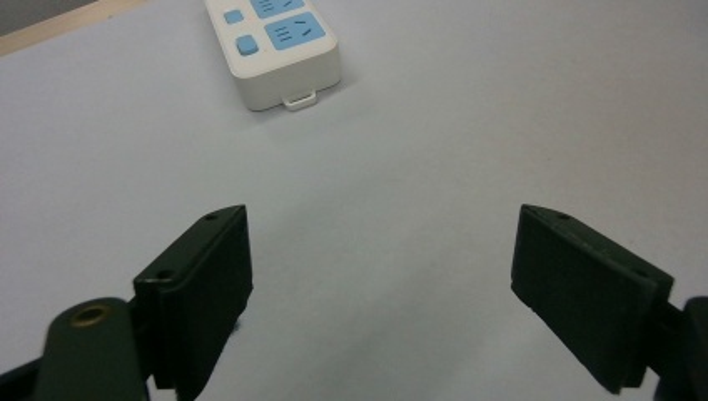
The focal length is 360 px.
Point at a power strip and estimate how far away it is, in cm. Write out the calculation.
Location: (276, 37)
Opposite edges: (224, 55), (338, 55)
Size in pixels = 338 - 224 = 114 px
True size ≈ 7.4 cm
Distance from the camera = focal length · true size / size in pixels = 360 · 7.4 / 114 = 23.4 cm
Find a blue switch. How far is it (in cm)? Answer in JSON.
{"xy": [246, 45], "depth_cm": 23.4}
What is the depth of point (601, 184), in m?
0.190
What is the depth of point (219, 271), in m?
0.078
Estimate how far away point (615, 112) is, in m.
0.217
